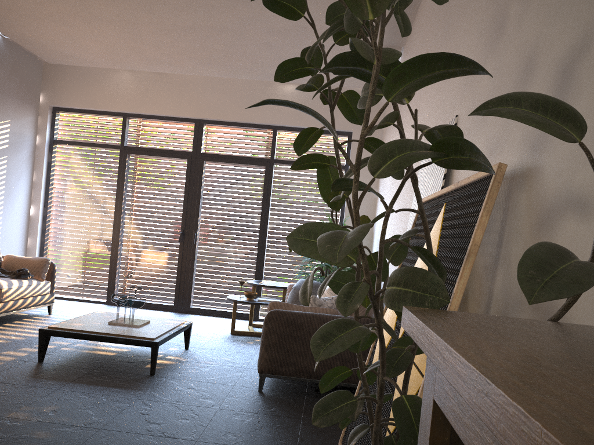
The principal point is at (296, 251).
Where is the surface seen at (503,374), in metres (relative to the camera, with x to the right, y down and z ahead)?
(0.19, 0.11, 0.47)

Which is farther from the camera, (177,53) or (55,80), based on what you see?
(55,80)

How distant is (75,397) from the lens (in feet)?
12.0

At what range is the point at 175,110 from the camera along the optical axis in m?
7.57

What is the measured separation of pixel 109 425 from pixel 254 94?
5.49 m

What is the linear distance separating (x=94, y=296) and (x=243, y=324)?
2441mm

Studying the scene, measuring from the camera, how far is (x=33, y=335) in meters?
5.38

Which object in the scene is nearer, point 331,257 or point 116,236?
point 331,257

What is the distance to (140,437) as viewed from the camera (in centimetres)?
308

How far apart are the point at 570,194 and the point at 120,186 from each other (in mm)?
7279

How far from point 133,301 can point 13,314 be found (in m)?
2.44

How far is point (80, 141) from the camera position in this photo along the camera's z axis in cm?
785

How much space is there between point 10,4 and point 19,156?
2.51 metres

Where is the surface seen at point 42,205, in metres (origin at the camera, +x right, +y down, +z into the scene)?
(-3.86, -0.69, 7.78)

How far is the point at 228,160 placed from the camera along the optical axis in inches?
301

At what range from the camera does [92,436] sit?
3.03 meters

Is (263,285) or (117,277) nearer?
(263,285)

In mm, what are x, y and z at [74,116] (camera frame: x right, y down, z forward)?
(-3399, -2058, 7848)

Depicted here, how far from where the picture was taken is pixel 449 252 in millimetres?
2061

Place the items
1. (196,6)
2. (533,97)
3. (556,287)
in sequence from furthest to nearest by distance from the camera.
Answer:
1. (196,6)
2. (533,97)
3. (556,287)

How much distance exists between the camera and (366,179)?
24.3ft

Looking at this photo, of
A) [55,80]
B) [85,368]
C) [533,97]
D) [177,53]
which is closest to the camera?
[533,97]

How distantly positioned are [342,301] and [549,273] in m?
0.46
